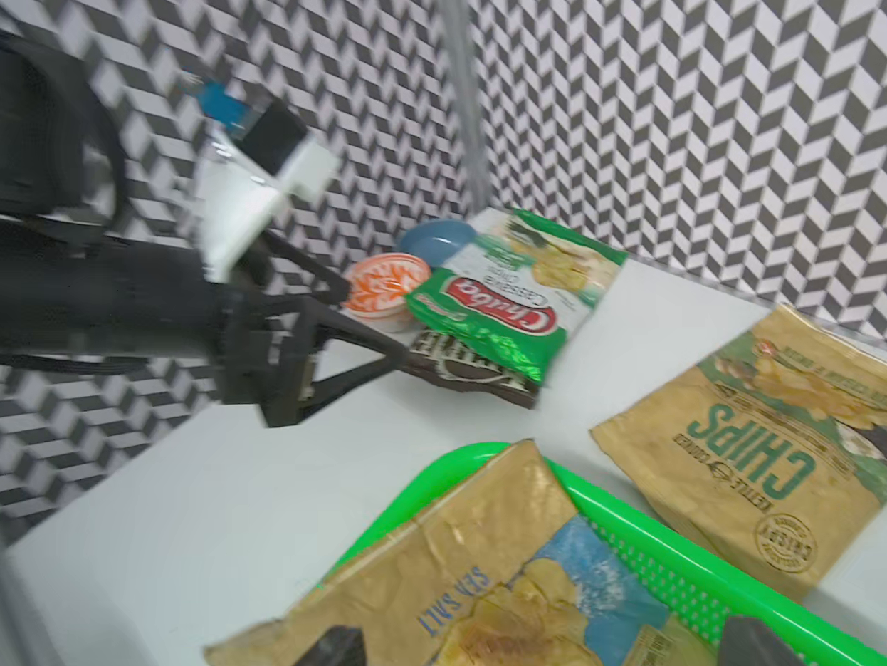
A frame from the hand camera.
Query: How far off is the brown bag located at 773,446 from the hand's fingertips? [centimetres]
Result: 43
